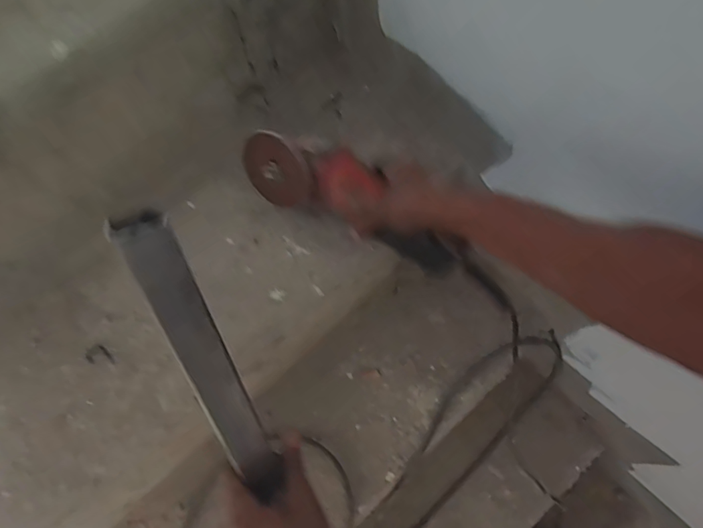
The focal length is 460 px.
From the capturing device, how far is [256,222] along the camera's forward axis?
0.601 meters

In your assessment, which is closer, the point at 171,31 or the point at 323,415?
the point at 171,31

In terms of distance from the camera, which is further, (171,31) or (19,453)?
(19,453)

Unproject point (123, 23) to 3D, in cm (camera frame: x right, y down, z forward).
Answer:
(-20.6, -21.7, 41.9)

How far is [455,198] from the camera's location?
428 millimetres

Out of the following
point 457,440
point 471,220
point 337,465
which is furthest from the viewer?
point 457,440

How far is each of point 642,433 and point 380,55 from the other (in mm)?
731

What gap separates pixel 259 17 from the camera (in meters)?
0.518

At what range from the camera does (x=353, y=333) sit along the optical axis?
738mm

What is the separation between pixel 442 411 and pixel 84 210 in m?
0.557

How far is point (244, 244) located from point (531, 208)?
35.0 cm

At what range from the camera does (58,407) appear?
533mm

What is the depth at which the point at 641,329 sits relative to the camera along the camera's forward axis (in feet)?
1.140

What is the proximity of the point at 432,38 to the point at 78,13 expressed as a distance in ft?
1.104

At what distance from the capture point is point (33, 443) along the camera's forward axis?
0.520m

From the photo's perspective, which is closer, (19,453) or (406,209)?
(406,209)

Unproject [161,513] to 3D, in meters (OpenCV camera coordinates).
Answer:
(-0.277, 0.364, 0.677)

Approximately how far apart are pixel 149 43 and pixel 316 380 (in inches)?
19.71

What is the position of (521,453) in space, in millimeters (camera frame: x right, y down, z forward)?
(326, 363, 887)

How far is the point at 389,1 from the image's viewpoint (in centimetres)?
49.3

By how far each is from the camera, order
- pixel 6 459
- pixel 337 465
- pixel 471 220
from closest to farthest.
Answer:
1. pixel 471 220
2. pixel 6 459
3. pixel 337 465

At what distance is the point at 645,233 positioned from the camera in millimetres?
327

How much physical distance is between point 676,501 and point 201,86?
3.477 feet
